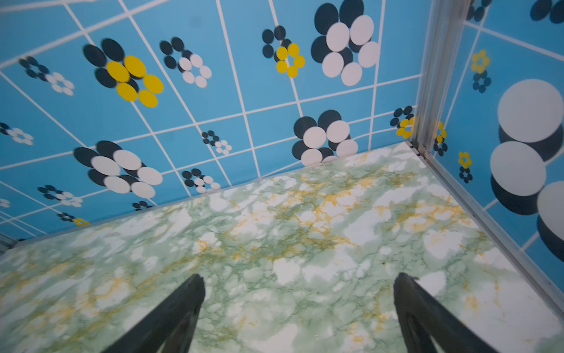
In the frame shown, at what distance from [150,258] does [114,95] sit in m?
0.310

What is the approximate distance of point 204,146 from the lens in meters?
0.460

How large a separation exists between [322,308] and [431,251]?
178 mm

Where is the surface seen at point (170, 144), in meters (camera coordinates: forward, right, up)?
(0.449, -0.293, 0.058)

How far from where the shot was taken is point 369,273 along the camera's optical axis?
0.956 ft

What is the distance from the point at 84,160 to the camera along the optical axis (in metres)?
0.453

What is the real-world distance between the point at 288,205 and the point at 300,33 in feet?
0.994

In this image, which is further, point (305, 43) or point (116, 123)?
point (116, 123)

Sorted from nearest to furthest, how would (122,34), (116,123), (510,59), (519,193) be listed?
(510,59) → (519,193) → (122,34) → (116,123)

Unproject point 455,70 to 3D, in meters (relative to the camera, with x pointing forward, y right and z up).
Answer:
(0.361, 0.287, 0.174)

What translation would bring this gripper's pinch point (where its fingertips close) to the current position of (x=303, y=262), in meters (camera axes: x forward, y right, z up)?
(0.231, 0.010, -0.091)

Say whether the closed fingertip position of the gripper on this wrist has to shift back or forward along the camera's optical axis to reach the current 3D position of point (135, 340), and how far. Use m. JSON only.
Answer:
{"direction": "back", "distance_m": 0.038}

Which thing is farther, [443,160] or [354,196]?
[443,160]

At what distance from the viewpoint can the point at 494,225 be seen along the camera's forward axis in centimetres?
33.8

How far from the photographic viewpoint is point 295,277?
312mm

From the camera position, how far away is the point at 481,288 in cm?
24.9

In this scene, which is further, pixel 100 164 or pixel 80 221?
pixel 80 221

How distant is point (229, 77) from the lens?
14.84 inches

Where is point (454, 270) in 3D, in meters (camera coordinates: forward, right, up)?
(0.269, 0.213, -0.127)

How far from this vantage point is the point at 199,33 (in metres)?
0.332

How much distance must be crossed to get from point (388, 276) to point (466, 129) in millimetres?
293

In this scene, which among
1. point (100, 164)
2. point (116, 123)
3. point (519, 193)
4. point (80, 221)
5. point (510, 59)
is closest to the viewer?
point (510, 59)

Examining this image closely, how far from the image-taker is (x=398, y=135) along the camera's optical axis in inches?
19.01

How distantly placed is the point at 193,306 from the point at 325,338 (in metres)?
0.234

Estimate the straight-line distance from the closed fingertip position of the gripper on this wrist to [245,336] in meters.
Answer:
0.254

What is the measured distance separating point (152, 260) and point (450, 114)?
0.663 metres

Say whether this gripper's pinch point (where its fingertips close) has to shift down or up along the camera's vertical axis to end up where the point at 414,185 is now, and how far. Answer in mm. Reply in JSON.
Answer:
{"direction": "up", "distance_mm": 25}
